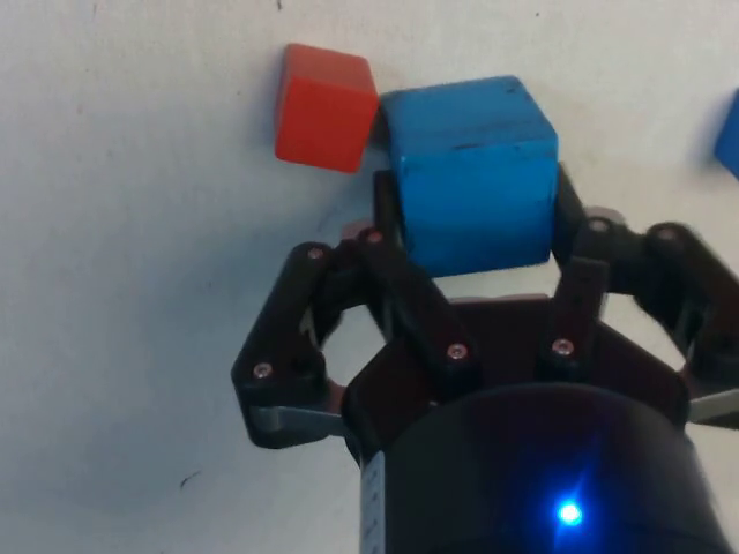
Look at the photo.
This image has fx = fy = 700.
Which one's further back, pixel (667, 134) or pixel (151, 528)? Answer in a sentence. Comparing pixel (151, 528) and pixel (667, 134), the more distant object is pixel (151, 528).
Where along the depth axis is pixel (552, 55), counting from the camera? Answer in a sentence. Along the camera's viewing axis, pixel (552, 55) is 10 inches out.
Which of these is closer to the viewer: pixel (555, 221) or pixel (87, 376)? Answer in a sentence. Between pixel (555, 221) and pixel (87, 376), the one closer to the camera is pixel (555, 221).
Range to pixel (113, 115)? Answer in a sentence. Judging by eye, pixel (113, 115) is 10 inches from the camera.
